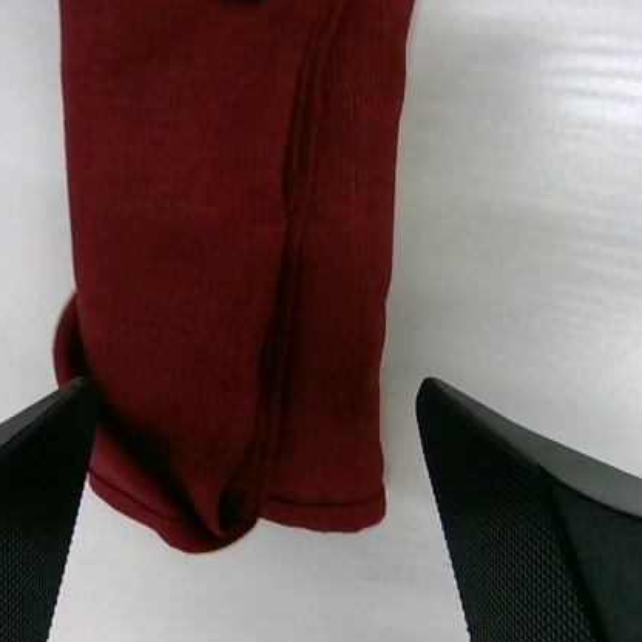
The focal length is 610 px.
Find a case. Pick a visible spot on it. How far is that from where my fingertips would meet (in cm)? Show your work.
Where the fingertips would meet: at (256, 395), depth: about 14.9 cm
Case: at (221, 179), depth: about 15.6 cm
Forward = object depth - fingertip depth = 15.6 - 14.9 = 0.7 cm
Right of the fingertips: about -0.9 cm
Down from the fingertips: about -5.5 cm
Total distance = sqrt(forward^2 + right^2 + down^2) = sqrt(0.7^2 + (-0.9)^2 + (-5.5)^2) = 5.6 cm
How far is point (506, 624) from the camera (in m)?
0.101
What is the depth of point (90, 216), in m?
0.170
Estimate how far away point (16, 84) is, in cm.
18.9
